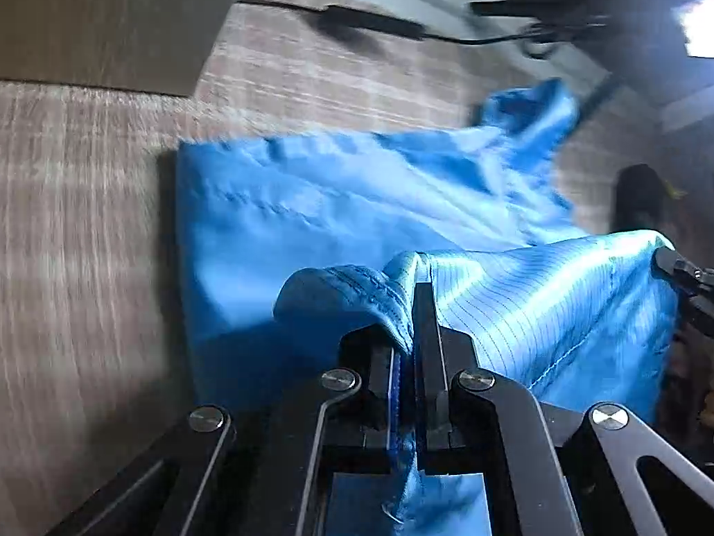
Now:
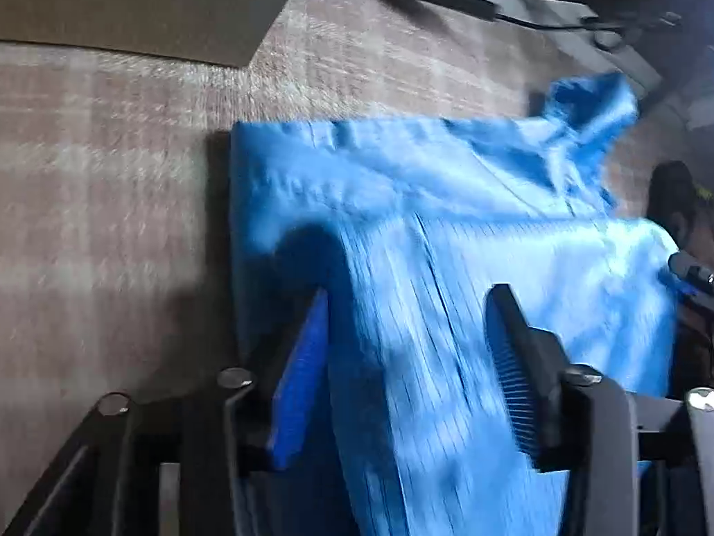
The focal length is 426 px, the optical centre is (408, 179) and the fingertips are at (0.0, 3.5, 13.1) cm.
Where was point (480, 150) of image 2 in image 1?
[411, 159]
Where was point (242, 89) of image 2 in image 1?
[190, 114]
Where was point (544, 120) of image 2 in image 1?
[478, 129]
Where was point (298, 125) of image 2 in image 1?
[236, 143]
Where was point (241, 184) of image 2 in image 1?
[186, 193]
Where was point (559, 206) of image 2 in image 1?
[501, 211]
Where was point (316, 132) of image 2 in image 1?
[251, 148]
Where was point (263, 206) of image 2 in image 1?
[202, 210]
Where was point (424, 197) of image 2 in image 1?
[354, 200]
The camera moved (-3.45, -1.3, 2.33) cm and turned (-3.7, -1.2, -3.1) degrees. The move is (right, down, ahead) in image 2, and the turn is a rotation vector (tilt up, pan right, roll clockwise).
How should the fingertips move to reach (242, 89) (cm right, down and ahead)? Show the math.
In image 1: (190, 114)
Lens distortion: too large to triangulate
Estimated depth ≈ 17.9 cm
Right of the camera ≈ -7.5 cm
Down from the camera ≈ -4.1 cm
From the fingertips = (right, down, depth) − fingertips = (-7.5, -4.1, 17.9) − (0.0, 3.5, 13.1) = (-7.5, -7.6, 4.8) cm
Would the fingertips close on that exact spot? no
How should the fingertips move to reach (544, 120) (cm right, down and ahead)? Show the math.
In image 1: (478, 129)
Lens distortion: too large to triangulate
Estimated depth ≈ 28.9 cm
Right of the camera ≈ 9.6 cm
Down from the camera ≈ -4.2 cm
From the fingertips = (right, down, depth) − fingertips = (9.6, -4.2, 28.9) − (0.0, 3.5, 13.1) = (9.6, -7.7, 15.8) cm
Would the fingertips close on that exact spot? no
